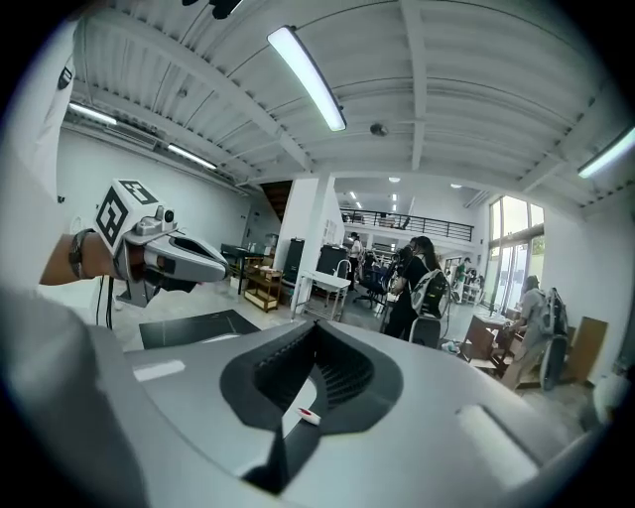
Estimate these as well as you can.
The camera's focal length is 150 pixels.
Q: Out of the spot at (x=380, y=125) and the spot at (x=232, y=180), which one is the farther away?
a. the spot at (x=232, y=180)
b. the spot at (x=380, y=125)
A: a
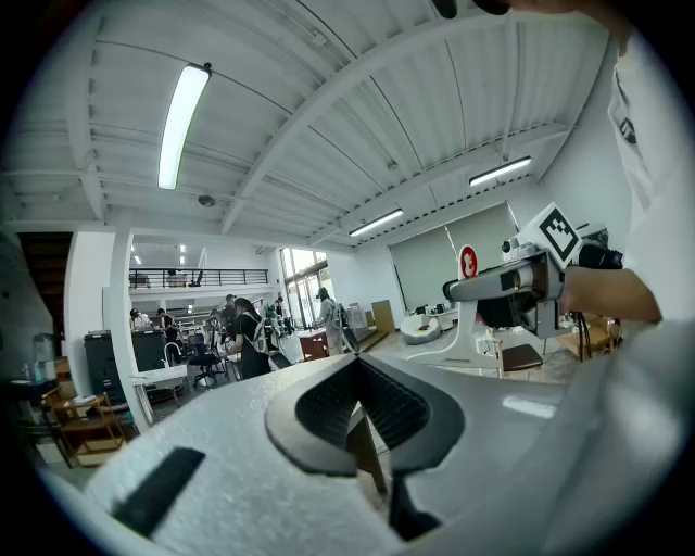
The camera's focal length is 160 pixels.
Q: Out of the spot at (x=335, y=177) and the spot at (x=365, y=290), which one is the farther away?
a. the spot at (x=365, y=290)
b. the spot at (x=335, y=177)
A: a
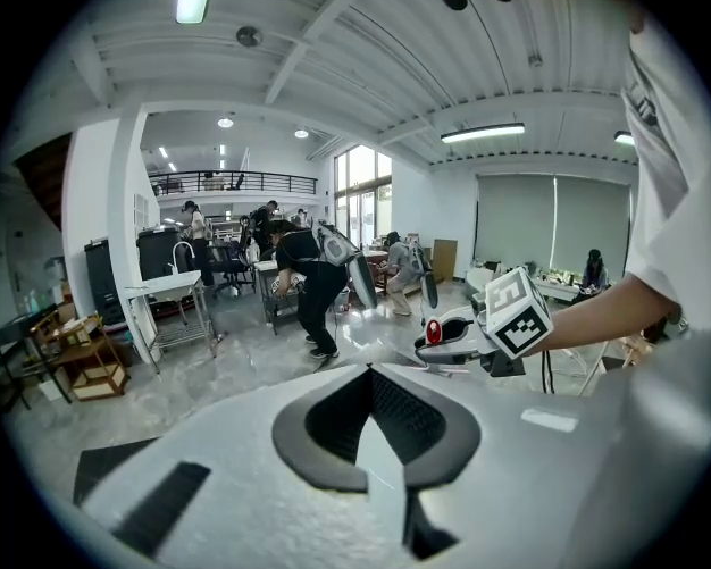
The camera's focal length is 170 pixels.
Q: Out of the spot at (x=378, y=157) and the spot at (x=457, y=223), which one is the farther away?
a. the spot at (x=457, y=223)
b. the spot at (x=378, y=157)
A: b
